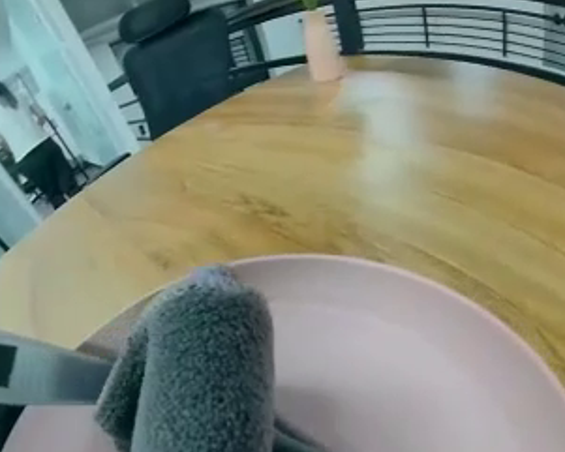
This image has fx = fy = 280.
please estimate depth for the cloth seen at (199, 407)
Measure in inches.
2.0 inches

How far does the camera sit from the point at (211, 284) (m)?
0.073 metres

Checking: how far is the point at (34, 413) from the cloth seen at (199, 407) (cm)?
11.9 centimetres

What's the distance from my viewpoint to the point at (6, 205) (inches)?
66.1 inches

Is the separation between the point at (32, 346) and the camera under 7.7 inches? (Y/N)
Y

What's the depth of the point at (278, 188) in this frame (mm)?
265 millimetres

